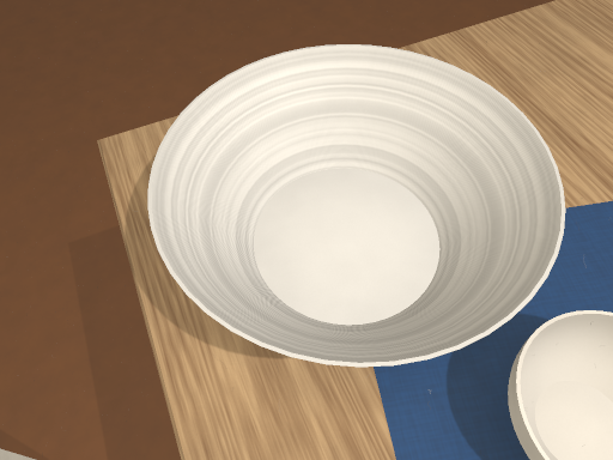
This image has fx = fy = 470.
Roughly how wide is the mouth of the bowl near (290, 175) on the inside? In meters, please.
~0.192 m.
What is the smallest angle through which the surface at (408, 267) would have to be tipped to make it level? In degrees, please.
~0°.
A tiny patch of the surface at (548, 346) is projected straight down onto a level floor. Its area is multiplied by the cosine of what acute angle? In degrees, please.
~59°.
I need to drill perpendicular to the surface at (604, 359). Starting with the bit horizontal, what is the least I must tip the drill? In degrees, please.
~41°.
